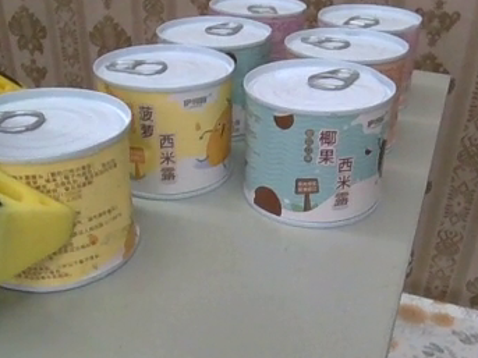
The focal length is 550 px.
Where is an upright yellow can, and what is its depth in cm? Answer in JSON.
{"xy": [84, 204], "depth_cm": 21.2}
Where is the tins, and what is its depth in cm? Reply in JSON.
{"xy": [304, 142], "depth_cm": 24.9}
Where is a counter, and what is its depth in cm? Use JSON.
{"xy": [215, 357], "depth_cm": 19.8}
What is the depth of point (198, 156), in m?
0.286
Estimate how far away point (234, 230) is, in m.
0.269
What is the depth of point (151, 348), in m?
0.201
